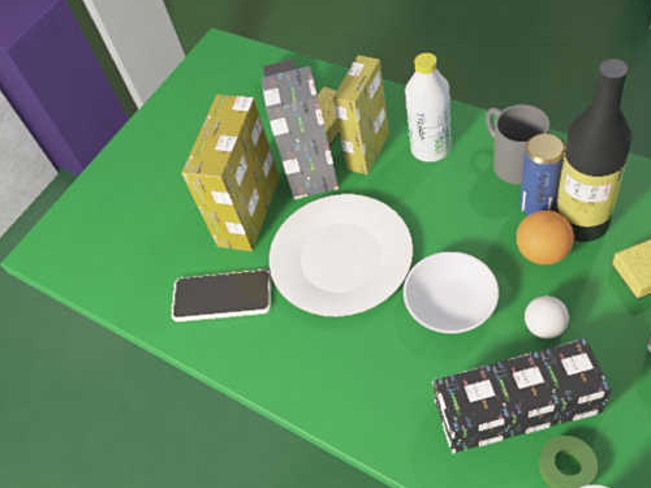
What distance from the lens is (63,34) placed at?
2247mm

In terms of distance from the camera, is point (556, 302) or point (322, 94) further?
point (322, 94)

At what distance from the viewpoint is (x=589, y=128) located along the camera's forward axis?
93.2 centimetres

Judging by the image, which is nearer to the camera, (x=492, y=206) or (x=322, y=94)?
(x=492, y=206)

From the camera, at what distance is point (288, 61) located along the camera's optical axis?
1354 millimetres

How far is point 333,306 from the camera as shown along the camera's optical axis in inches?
42.74

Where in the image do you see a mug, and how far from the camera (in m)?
(517, 130), 1.175 m

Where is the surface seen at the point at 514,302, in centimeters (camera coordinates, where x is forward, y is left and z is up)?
(106.1, -26.2, -8.1)

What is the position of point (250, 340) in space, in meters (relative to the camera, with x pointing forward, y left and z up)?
(1.091, 0.108, -0.138)

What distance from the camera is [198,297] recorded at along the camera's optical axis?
113.5 centimetres

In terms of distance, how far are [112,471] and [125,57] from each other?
1.115 m

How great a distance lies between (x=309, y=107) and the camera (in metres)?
1.059

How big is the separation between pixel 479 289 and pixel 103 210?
2.086 ft

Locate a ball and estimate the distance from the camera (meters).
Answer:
(547, 316), 0.985 meters

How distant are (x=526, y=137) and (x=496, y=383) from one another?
0.434 m

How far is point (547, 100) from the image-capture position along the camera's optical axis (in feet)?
8.129

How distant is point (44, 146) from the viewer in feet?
8.400

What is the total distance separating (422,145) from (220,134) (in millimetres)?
325
